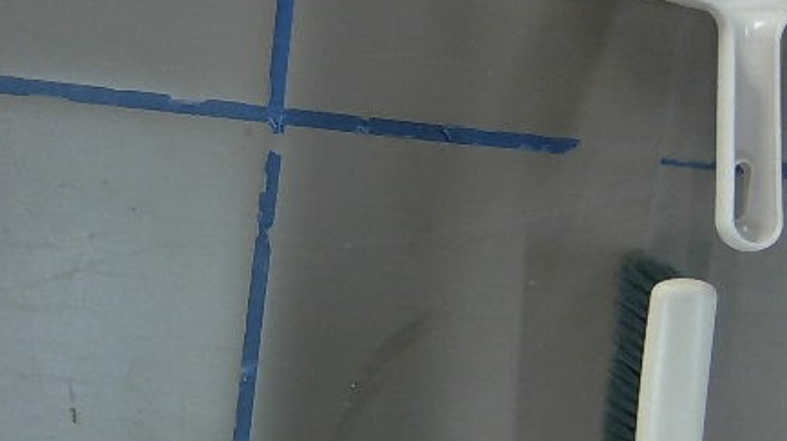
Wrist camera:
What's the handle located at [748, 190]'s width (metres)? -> Roughly 0.034 m
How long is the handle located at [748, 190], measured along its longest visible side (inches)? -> Roughly 4.9 in
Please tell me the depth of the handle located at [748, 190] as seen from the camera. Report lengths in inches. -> Roughly 17.3 in
